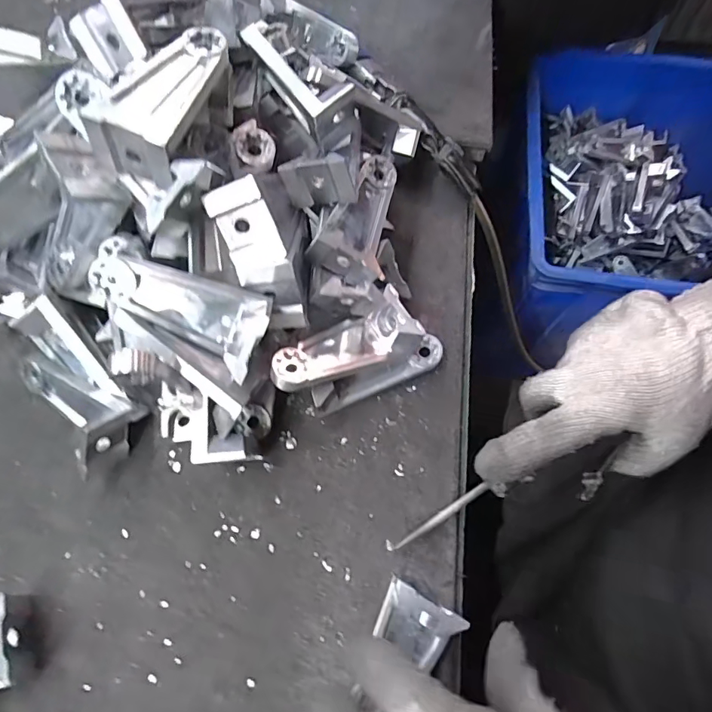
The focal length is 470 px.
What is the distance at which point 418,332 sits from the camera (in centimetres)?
30.0

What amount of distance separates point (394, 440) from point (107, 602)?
20.3cm

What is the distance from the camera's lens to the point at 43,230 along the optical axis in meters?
0.30

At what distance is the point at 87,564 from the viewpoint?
0.29 meters

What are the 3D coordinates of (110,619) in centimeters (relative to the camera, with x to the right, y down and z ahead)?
(-14.7, 15.8, 28.1)

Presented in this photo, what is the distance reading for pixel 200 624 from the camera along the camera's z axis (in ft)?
0.92

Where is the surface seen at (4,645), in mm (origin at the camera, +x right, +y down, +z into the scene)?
(-187, 154, 249)

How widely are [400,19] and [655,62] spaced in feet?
1.55

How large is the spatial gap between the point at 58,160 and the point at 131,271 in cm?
6.3

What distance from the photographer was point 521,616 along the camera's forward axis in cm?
35.6

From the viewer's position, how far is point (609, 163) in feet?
2.36

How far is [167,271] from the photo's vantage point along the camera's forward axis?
0.26 meters

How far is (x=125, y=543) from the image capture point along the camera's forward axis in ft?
0.97

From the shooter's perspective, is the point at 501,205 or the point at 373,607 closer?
the point at 373,607

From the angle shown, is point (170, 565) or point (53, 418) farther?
point (53, 418)

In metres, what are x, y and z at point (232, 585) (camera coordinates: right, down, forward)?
(-0.075, 0.140, 0.286)

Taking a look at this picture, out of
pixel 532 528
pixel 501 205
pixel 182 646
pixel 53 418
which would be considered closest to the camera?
pixel 182 646

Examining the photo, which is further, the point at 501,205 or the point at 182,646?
the point at 501,205

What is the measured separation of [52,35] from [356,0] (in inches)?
10.90

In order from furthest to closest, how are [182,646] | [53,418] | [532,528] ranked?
[532,528], [53,418], [182,646]

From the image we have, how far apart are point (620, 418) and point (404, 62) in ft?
1.20

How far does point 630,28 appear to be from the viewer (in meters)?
0.72

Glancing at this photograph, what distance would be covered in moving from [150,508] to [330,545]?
119 mm
